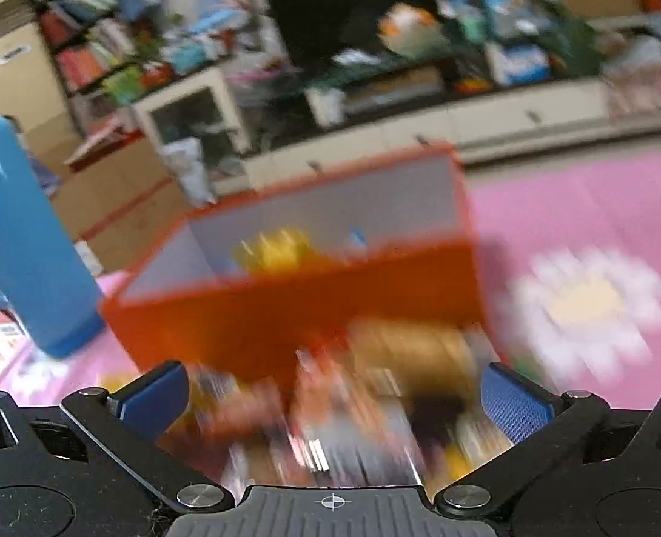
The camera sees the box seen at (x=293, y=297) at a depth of 275 mm.
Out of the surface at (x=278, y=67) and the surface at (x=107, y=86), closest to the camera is the surface at (x=278, y=67).
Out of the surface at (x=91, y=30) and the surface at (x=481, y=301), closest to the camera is the surface at (x=481, y=301).
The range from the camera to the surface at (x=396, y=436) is 213 mm.
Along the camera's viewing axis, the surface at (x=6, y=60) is 1815 mm out.
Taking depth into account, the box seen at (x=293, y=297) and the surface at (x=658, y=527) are 243 mm apart.
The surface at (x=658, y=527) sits 42 mm from the camera.
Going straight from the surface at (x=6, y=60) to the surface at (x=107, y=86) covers 697 mm.
